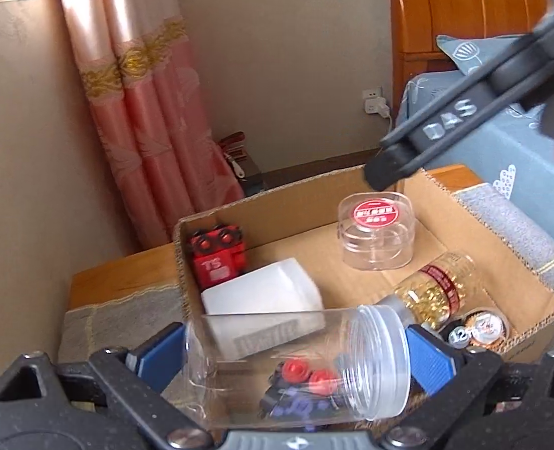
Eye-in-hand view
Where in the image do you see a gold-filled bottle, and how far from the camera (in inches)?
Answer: 436,289, 10.1in
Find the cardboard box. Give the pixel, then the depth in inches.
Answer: 526,283, 9.4in
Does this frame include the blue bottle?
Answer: No.
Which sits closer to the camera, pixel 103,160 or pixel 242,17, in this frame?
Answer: pixel 103,160
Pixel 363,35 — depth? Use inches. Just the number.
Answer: 48.7
